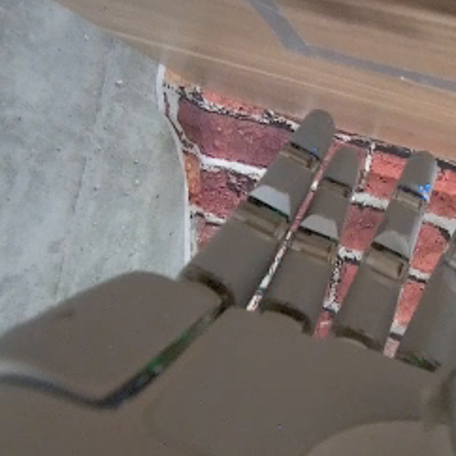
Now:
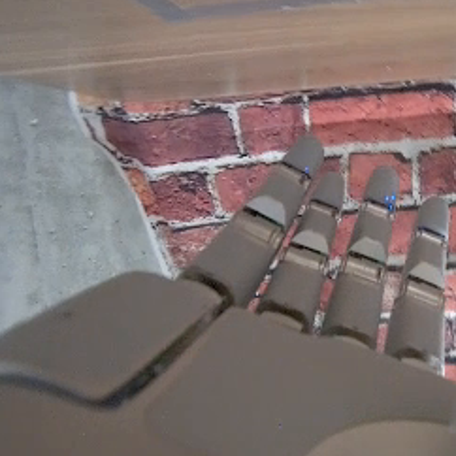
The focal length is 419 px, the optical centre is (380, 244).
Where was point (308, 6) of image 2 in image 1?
[424, 84]
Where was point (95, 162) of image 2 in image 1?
[158, 136]
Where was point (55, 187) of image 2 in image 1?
[114, 147]
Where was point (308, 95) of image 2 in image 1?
[375, 144]
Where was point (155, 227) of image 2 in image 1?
[192, 216]
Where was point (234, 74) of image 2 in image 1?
[312, 103]
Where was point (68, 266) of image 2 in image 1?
[98, 225]
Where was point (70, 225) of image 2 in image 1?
[115, 186]
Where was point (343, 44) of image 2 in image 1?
[437, 121]
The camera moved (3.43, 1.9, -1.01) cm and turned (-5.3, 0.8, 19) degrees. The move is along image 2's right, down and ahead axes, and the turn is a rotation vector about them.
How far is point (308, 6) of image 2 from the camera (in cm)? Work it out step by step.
In image 1: (424, 84)
Lens distortion: small, but non-square pixels can throw off triangulation
Depth ~ 26.5 cm
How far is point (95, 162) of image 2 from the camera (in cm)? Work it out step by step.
In image 1: (158, 136)
Lens distortion: small, but non-square pixels can throw off triangulation
Depth ~ 48.2 cm
